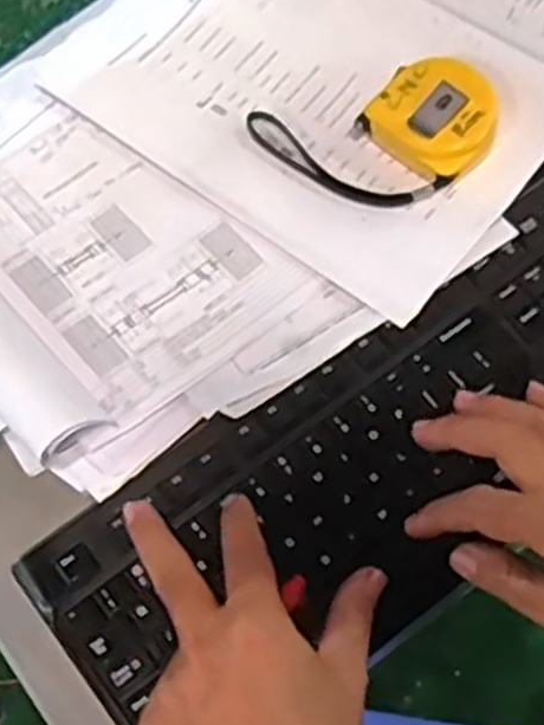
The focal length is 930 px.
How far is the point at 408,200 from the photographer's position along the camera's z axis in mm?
562

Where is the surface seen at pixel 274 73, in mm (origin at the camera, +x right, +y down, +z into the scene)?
(4, -185, 626)

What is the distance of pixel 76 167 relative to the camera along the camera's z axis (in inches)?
24.40

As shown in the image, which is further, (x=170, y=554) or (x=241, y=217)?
(x=241, y=217)

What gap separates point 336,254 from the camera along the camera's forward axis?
55.4cm

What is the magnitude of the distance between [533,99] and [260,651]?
1.258 feet

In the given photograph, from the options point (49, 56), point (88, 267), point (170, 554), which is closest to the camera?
point (170, 554)

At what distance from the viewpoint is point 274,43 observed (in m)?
0.64

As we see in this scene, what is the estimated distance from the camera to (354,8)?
0.63 meters

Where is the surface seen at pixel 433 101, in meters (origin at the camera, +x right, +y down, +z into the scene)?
(0.096, -0.153, 0.557)

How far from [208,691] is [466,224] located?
31.1 centimetres

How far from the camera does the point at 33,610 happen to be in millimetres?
504

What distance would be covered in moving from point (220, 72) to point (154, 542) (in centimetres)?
32.4

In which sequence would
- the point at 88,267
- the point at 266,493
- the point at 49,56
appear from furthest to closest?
the point at 49,56, the point at 88,267, the point at 266,493

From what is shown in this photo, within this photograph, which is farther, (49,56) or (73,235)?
(49,56)

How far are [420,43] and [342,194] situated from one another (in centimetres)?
12.4

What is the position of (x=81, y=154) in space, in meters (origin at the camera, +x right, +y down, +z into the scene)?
(-0.118, -0.129, 0.624)

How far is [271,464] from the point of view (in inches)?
20.10

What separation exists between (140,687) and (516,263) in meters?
0.32

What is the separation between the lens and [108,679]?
47.4cm

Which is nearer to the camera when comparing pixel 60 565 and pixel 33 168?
pixel 60 565

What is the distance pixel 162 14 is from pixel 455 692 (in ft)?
3.82

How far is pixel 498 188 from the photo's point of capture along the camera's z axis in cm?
56.4
